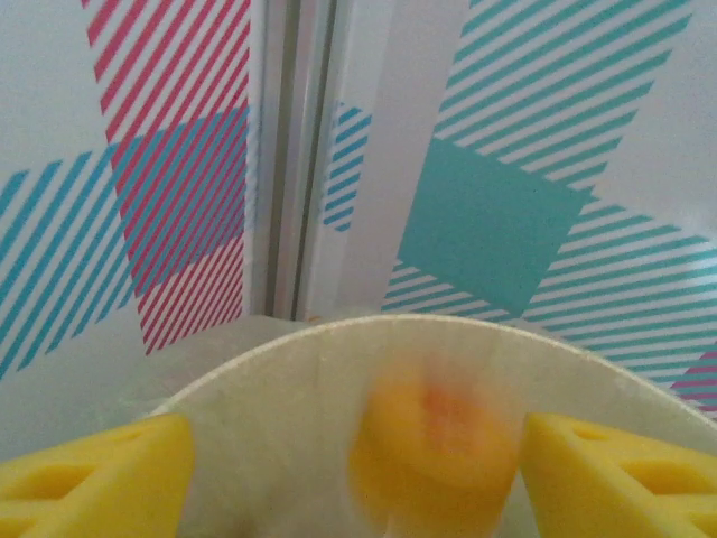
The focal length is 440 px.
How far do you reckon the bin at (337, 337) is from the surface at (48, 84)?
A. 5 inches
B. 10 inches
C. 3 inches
A. 5 inches
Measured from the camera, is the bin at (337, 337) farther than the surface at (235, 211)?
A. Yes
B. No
B. No
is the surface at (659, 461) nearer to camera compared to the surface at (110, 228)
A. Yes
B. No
A. Yes
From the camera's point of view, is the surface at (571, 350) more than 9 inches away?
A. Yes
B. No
B. No
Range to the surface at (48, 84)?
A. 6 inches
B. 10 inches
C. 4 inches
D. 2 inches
A. 6 inches
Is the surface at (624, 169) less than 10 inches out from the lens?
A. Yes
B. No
A. Yes
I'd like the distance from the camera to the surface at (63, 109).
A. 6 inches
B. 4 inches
A. 6 inches
